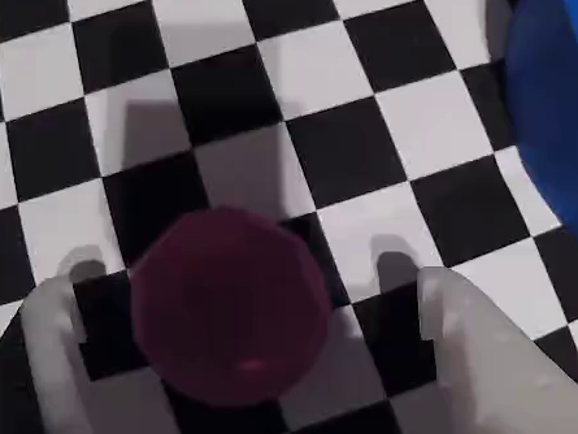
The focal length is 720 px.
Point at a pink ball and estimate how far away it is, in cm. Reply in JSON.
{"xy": [230, 300], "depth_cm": 10.7}
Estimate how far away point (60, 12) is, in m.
0.153
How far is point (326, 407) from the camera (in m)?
0.129
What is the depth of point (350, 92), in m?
0.152
